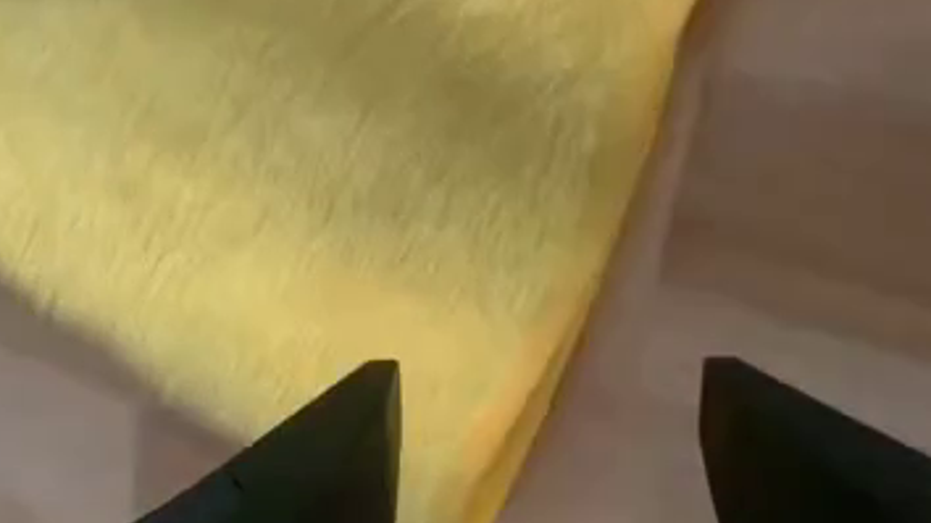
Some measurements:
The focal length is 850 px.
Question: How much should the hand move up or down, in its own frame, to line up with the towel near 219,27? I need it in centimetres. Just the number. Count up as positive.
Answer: 3.9

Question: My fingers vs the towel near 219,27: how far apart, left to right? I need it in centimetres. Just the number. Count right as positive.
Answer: -5.7

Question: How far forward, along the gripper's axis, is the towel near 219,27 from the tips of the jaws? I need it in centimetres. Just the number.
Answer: 6.3

